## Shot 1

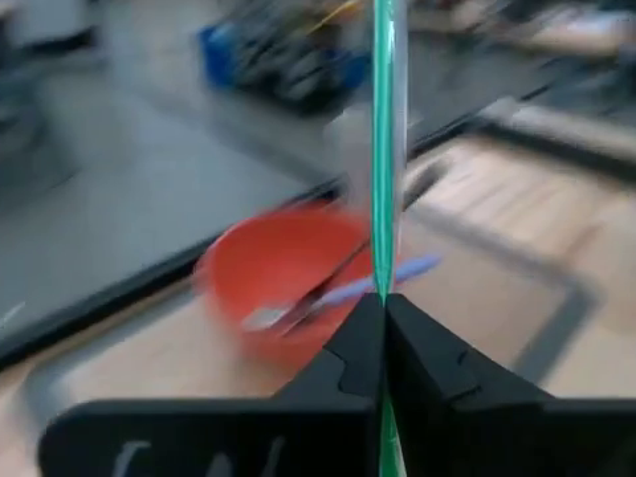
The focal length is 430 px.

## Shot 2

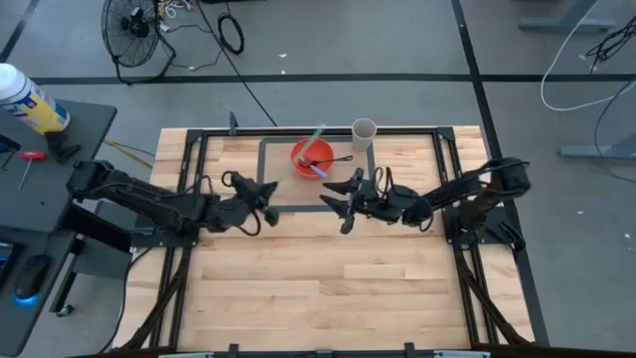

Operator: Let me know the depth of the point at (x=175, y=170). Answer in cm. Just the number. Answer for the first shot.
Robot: 250
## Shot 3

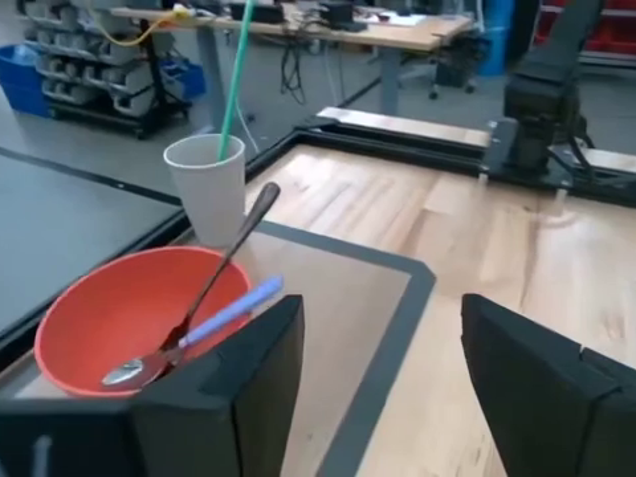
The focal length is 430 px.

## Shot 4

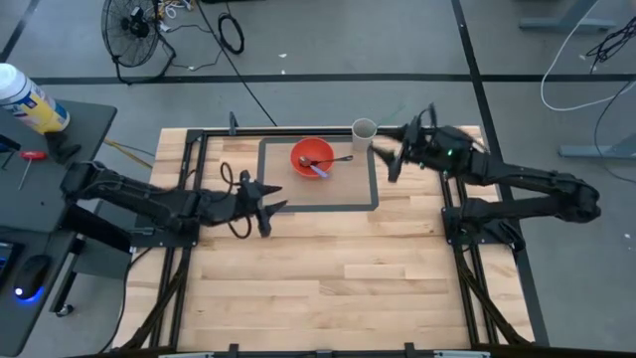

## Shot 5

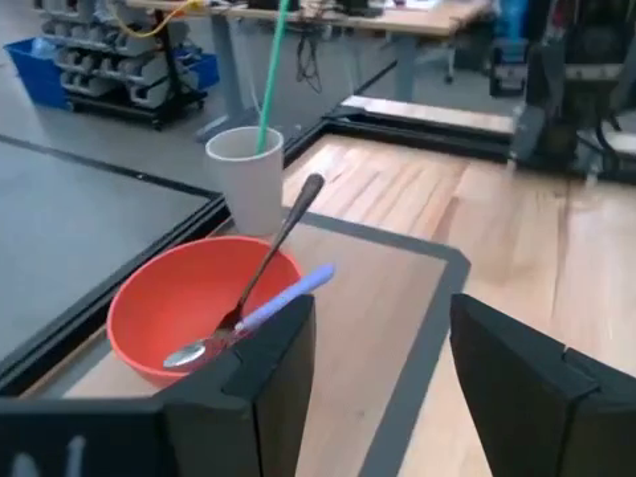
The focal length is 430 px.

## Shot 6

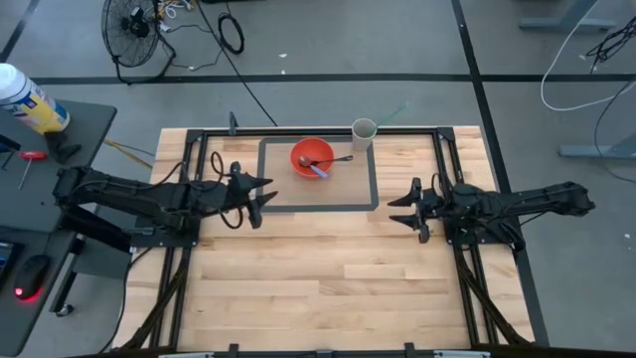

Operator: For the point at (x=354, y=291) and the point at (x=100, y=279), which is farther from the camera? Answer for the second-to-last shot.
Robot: point at (x=100, y=279)
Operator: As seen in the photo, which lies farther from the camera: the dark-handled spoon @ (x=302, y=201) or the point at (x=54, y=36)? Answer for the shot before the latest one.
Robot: point at (x=54, y=36)
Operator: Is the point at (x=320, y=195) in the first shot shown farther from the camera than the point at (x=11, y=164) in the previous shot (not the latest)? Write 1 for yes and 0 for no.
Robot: 0
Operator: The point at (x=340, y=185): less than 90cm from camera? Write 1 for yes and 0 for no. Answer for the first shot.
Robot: 1
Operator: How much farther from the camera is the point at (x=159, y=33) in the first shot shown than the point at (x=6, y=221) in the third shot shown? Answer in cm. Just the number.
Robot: 248
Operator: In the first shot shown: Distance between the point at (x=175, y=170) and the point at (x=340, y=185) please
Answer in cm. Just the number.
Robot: 216
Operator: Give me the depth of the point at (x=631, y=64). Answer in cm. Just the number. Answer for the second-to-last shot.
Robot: 35
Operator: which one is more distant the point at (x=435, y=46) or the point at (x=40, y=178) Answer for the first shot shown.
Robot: point at (x=435, y=46)
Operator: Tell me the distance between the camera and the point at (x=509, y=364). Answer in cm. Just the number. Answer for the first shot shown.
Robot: 33
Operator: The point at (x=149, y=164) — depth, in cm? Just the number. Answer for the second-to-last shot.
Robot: 257
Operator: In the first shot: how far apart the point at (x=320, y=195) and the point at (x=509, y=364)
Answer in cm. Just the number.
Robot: 28
